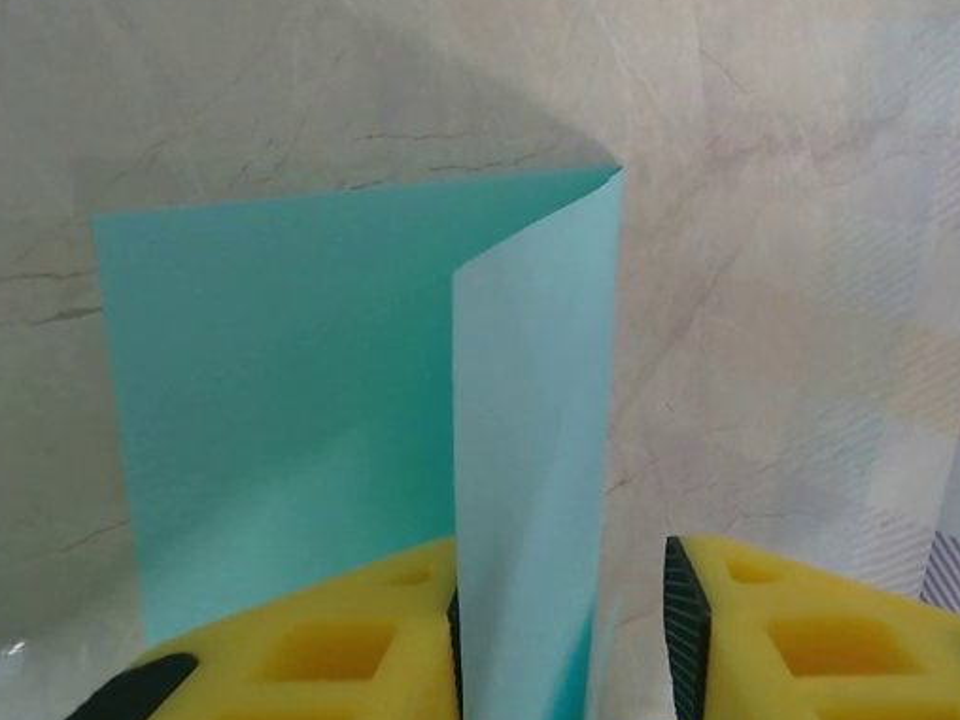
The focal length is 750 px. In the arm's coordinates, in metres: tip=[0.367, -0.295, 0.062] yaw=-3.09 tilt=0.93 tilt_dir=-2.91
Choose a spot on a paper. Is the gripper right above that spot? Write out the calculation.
Paper: pixel (284, 344)
Spot straight below the gripper: (369, 468)
Gap right in the image ≈ -0.012 m
Gap up in the image ≈ 0.025 m
Image right, in the arm's axes = (cos(yaw), sin(yaw)) = (cos(-3.09), sin(-3.09)) = (-0.999, -0.052)
Image up, in the arm's axes = (-sin(yaw), cos(yaw)) = (0.052, -0.999)
Move = gap right × image right + gap up × image up = -0.012 × (-0.999, -0.052) + 0.025 × (0.052, -0.999) = (0.013, -0.024) m
Goal = tip + move = (0.367, -0.295) + (0.013, -0.024) = (0.380, -0.319) m
Length of the move = √(0.013² + (-0.024)²) = 0.027 m
Lined up (within 0.02 m)? 0.027 ≥ 0.02, so no
